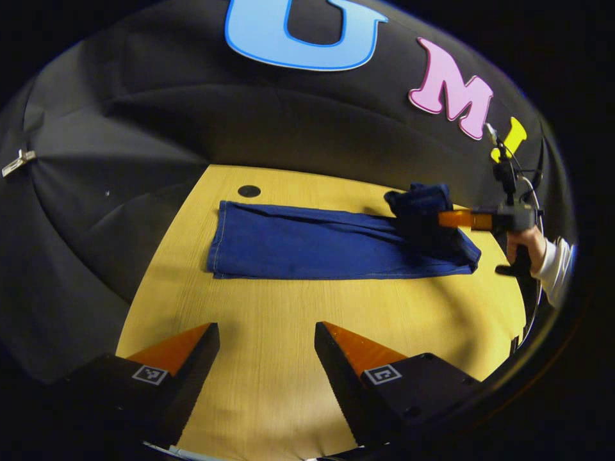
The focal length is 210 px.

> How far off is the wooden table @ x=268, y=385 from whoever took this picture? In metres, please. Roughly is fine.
0.18
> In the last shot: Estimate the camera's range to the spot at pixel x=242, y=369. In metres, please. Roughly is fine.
0.18
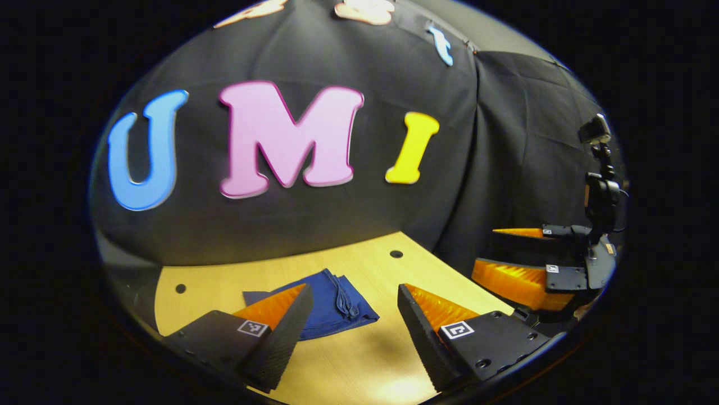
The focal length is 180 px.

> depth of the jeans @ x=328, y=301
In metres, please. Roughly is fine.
0.41
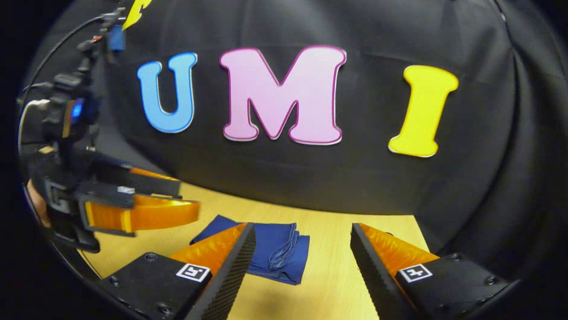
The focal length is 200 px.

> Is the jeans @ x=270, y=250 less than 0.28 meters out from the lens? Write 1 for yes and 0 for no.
0
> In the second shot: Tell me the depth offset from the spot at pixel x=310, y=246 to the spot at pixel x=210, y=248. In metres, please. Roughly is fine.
-0.18
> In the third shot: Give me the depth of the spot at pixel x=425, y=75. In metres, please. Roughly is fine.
0.36
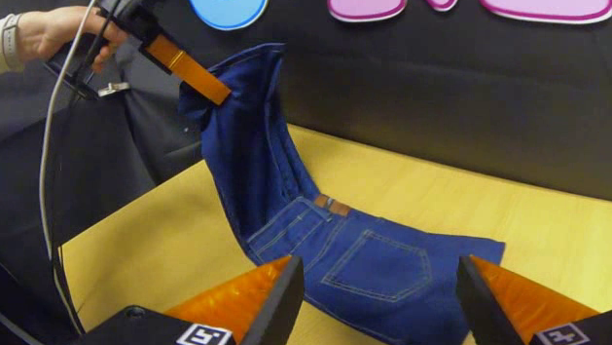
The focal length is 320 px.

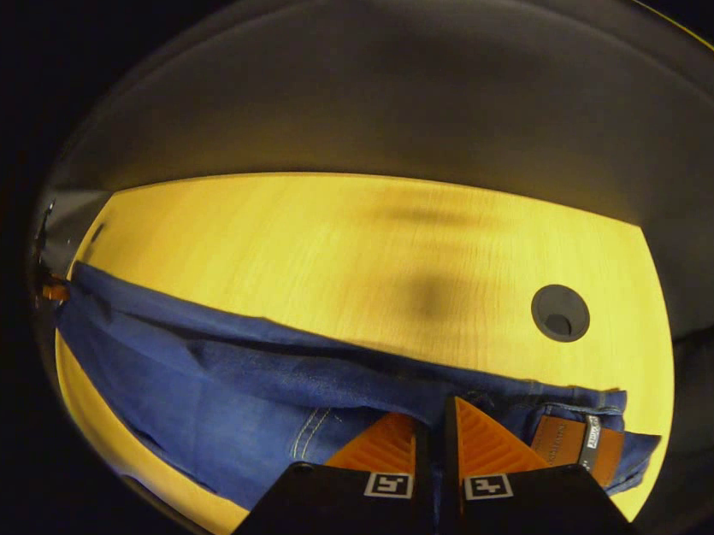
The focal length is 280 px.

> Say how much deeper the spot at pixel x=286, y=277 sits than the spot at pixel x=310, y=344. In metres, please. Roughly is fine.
0.04
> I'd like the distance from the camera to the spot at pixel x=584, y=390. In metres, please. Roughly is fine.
0.12
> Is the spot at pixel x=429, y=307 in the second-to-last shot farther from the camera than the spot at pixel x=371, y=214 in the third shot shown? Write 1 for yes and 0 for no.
0
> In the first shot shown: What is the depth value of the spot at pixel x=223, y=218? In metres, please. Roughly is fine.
0.37
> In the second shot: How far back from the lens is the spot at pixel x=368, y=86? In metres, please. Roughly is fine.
0.35
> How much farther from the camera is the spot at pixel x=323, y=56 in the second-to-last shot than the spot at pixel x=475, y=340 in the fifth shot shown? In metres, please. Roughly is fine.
0.35
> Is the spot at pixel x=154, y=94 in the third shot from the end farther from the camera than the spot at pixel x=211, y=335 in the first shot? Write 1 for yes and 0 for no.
1
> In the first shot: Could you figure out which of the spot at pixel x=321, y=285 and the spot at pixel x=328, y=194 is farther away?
spot at pixel x=328, y=194
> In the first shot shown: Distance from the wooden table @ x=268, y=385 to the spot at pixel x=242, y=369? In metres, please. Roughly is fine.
0.04
